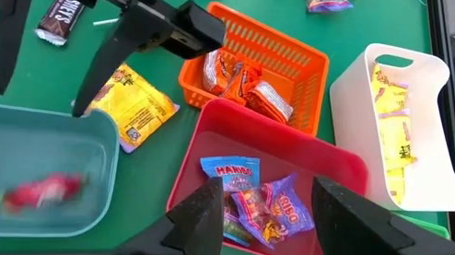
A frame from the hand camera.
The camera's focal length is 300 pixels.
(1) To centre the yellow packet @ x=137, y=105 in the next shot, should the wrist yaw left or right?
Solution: Left
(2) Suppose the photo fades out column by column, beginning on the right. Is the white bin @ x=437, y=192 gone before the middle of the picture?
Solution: Yes
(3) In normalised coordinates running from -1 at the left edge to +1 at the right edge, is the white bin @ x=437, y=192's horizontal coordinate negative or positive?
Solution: Positive
